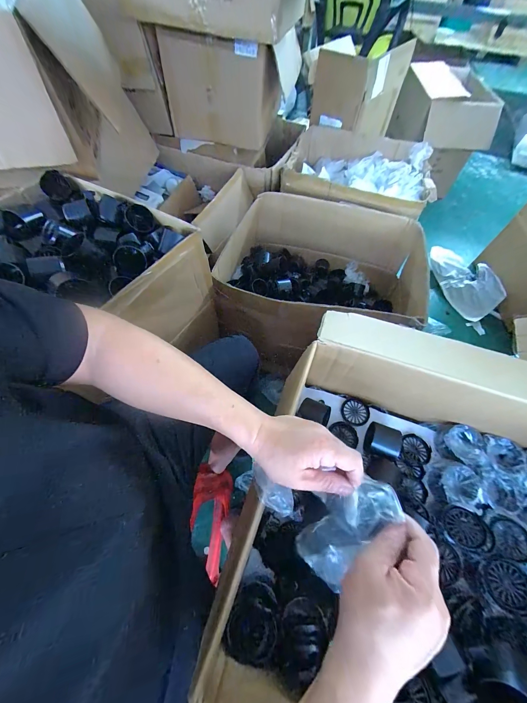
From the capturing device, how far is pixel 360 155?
4.138 ft

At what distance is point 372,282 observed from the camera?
3.488ft

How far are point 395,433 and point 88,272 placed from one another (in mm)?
664

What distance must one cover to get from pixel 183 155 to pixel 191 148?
46 millimetres

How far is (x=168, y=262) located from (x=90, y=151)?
1.428 ft

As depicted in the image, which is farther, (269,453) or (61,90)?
(61,90)

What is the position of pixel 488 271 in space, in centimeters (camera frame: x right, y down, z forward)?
(113.4, -40.5, 130.1)

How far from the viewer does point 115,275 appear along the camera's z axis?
518 millimetres

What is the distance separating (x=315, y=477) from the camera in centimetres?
28.1

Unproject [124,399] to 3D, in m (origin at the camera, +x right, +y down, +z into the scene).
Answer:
(-0.169, 0.059, 0.313)

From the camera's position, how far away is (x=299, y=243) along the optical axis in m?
1.049

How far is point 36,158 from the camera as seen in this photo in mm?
571

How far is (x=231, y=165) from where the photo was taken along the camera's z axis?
42.43 inches

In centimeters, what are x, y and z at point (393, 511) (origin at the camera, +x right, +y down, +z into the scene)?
(13.4, 16.4, 26.5)

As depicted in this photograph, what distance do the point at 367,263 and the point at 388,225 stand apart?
0.492 ft

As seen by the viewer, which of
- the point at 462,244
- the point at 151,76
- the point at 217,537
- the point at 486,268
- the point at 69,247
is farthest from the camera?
the point at 462,244

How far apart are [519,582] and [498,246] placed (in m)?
1.534

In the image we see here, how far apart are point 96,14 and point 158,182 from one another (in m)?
0.541

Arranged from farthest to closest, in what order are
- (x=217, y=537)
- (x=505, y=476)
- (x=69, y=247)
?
1. (x=217, y=537)
2. (x=69, y=247)
3. (x=505, y=476)

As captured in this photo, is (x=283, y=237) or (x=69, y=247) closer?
(x=69, y=247)

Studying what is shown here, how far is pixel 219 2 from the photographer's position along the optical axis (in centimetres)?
75.0

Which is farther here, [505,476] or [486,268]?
[486,268]

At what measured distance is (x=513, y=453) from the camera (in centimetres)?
46.1
